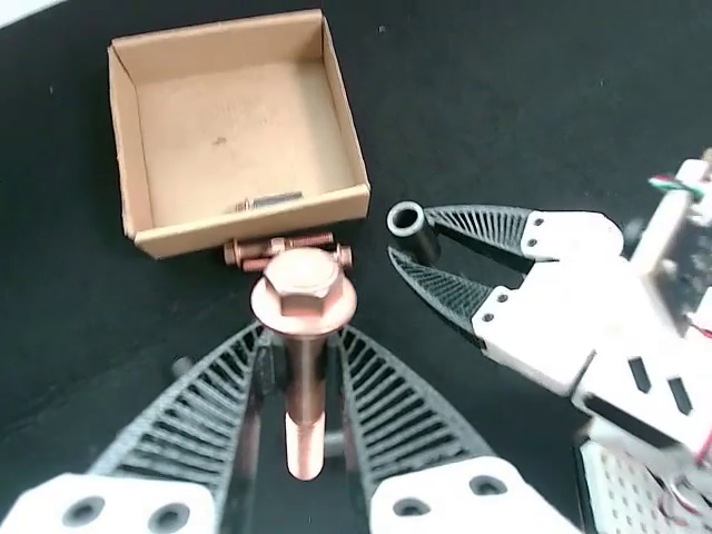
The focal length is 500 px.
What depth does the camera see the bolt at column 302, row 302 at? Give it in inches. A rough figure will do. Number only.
4

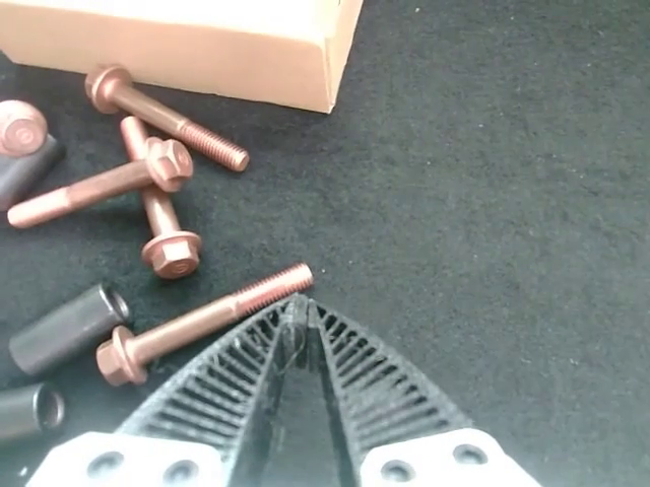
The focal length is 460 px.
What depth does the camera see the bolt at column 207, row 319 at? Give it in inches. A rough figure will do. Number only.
6

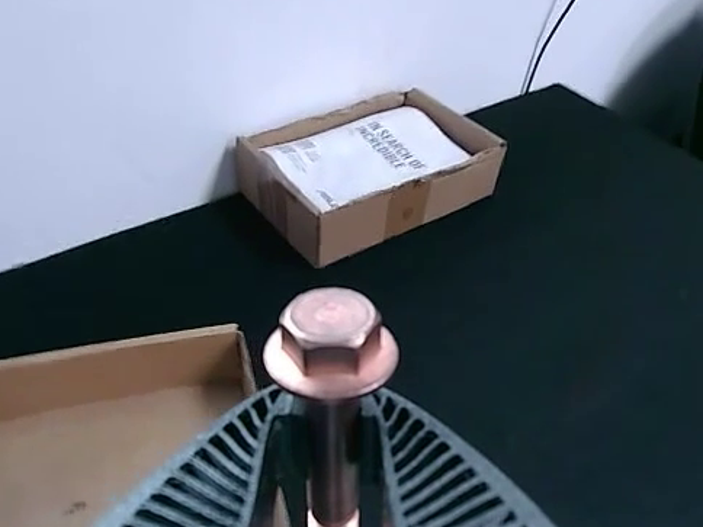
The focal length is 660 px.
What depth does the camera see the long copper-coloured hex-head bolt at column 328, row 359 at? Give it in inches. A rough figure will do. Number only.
4

